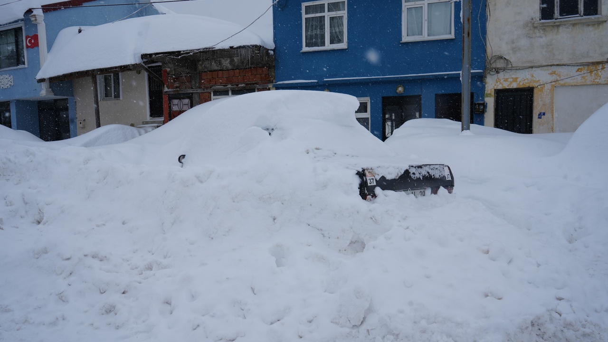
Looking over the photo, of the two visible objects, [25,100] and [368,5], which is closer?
[368,5]

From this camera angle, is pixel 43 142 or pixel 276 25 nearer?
pixel 43 142

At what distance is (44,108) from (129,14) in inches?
244

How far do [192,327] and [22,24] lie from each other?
20.3m

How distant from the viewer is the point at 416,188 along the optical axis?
153 inches

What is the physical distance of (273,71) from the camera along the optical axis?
13.3m

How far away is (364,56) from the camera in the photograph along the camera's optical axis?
12.5 m

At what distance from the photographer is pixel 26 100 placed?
61.7 ft

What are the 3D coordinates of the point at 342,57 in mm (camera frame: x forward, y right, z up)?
(12695, 1251, 3676)

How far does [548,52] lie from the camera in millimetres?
11203

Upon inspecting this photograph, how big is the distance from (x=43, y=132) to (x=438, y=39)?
18.6 metres

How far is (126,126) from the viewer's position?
1110 cm

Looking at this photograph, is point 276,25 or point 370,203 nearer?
point 370,203

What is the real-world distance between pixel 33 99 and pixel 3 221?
17.9 m

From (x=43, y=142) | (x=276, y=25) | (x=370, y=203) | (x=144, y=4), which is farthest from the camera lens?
(x=144, y=4)

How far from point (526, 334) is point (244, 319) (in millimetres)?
1900

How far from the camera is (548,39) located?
441 inches

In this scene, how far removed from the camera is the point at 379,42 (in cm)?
1234

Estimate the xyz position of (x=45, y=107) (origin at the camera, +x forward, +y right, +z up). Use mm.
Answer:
(19078, -12535, 3079)

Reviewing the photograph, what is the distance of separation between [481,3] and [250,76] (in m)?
7.41

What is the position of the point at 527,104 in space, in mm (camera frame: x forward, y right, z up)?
(11492, 6550, 1938)

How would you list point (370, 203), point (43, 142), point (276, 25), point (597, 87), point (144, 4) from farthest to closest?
1. point (144, 4)
2. point (276, 25)
3. point (597, 87)
4. point (43, 142)
5. point (370, 203)

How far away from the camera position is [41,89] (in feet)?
56.5
